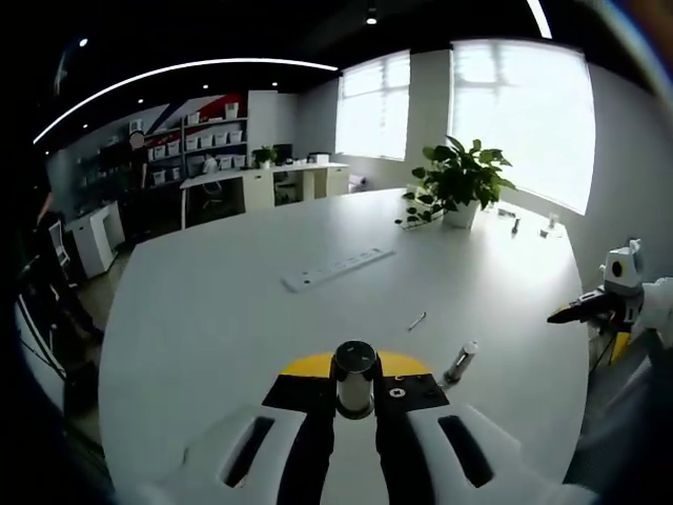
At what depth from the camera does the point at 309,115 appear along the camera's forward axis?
14.831 ft

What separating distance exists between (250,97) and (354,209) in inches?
209.28

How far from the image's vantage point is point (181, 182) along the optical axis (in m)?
3.664

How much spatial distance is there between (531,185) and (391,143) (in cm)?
212.9

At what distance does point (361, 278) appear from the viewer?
1.554 feet

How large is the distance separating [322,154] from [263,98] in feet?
8.760

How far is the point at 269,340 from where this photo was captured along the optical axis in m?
0.306

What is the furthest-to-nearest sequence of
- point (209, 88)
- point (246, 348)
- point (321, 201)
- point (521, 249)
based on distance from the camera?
1. point (209, 88)
2. point (321, 201)
3. point (521, 249)
4. point (246, 348)

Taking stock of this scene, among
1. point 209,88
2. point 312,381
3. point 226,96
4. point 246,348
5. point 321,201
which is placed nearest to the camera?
point 312,381

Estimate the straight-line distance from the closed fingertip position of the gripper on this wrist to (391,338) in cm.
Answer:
22.7

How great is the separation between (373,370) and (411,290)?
35.8cm

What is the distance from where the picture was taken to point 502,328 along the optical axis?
329 mm

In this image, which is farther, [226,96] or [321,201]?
[226,96]

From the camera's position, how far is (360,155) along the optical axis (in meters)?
3.590

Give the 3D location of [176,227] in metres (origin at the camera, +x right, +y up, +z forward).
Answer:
(-3.090, 0.509, 3.046)

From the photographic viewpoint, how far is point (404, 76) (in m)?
2.430

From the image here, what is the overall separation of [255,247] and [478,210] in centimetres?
118.0

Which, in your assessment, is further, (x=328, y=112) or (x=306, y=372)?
(x=328, y=112)

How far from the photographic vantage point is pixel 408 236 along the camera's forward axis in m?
0.694

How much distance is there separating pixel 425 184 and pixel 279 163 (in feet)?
11.061

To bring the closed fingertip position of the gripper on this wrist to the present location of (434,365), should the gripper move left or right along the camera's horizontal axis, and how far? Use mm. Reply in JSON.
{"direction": "right", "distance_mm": 117}

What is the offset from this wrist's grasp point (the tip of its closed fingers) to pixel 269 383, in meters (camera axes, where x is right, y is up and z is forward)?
(-0.107, -0.105, 0.124)

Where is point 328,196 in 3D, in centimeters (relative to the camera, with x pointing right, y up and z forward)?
(-33.2, 92.2, 332.2)

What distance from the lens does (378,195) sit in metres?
1.237

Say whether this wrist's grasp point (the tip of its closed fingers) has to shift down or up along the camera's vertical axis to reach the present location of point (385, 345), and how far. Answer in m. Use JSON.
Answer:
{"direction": "down", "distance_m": 0.074}

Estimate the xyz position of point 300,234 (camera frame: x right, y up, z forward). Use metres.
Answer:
(-0.155, 0.069, 0.678)

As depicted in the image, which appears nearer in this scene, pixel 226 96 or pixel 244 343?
pixel 244 343
